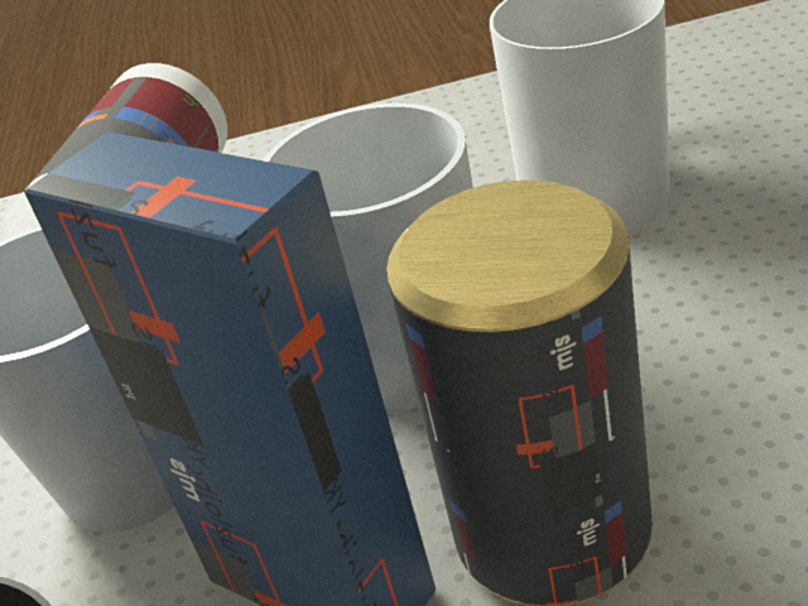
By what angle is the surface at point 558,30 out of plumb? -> about 1°
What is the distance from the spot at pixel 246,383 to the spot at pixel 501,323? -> about 67 mm
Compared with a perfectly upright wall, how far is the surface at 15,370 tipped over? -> about 7°
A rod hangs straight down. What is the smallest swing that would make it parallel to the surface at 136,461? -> about 7°
